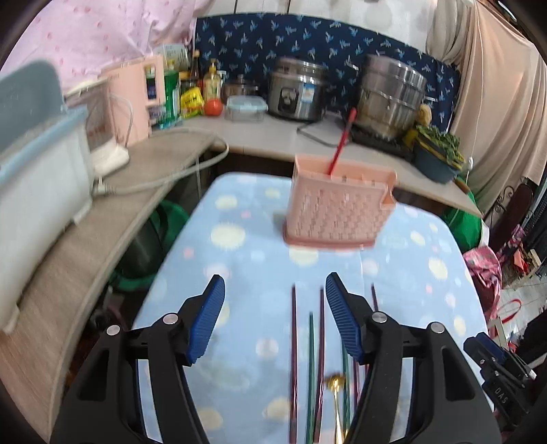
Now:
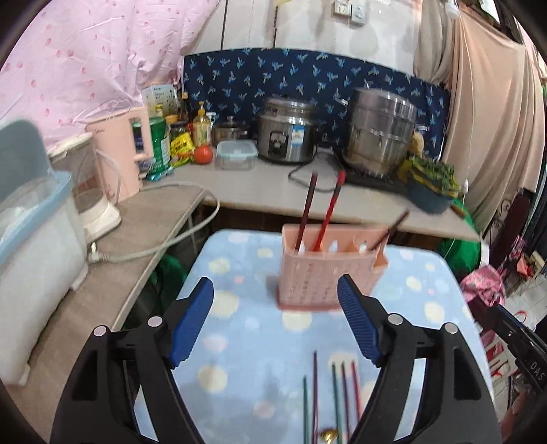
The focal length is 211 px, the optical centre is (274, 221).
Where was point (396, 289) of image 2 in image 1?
[400, 239]
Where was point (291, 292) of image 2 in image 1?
[299, 223]
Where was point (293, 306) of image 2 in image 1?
[301, 240]
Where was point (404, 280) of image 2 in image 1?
[409, 233]
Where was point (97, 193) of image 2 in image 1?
[107, 135]
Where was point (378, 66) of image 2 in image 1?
[391, 39]
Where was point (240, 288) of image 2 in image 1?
[247, 222]
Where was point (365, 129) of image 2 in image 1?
[374, 92]
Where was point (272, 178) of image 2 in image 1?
[281, 131]
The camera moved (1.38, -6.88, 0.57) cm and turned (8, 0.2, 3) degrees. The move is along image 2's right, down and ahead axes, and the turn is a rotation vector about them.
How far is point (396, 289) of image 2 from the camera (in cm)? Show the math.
Match in image 1: (400, 239)
Lens distortion: too large to triangulate
Depth by eye ≈ 39.6 cm
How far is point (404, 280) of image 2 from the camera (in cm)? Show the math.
Match in image 1: (409, 233)
Lens distortion: too large to triangulate
Depth by eye ≈ 41.8 cm
